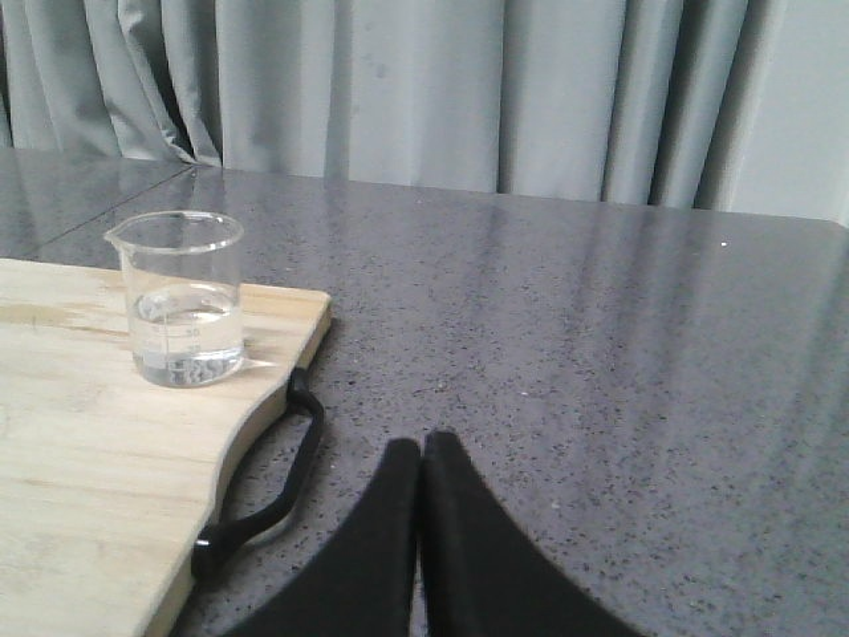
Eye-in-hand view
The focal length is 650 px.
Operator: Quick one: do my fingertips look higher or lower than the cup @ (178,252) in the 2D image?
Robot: lower
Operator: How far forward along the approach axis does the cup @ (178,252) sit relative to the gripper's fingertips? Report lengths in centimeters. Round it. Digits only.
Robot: 14
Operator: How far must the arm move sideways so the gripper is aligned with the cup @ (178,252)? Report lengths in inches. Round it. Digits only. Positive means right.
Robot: -4
